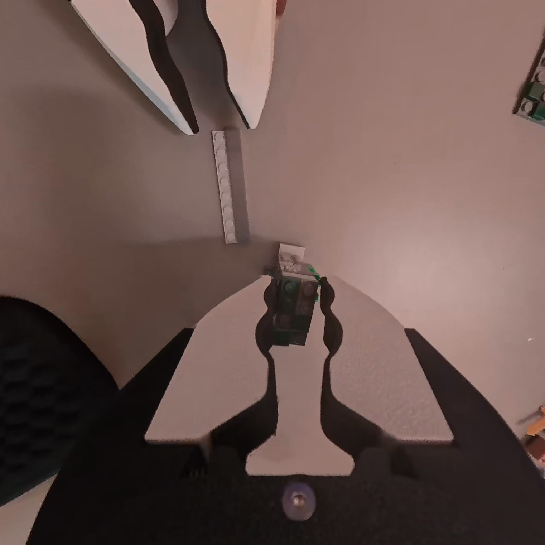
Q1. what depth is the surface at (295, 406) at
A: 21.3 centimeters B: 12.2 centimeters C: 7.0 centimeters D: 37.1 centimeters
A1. A

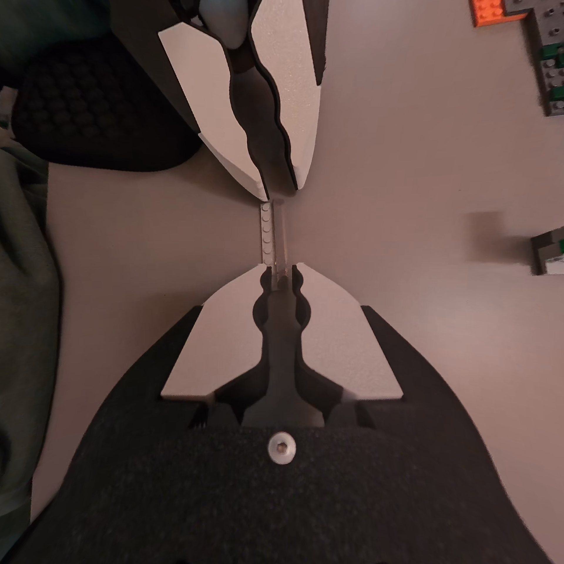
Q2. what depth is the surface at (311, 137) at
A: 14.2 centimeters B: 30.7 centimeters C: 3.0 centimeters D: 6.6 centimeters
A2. A

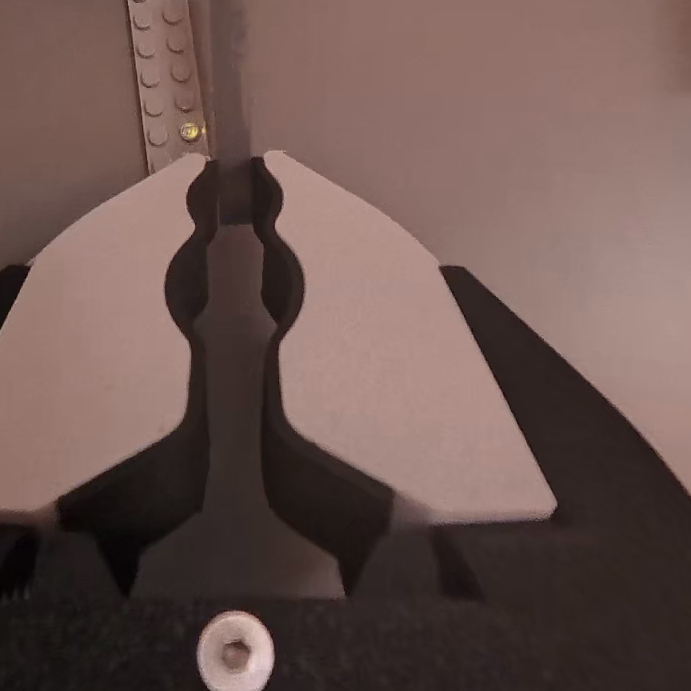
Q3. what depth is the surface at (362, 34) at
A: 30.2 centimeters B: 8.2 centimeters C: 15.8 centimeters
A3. C

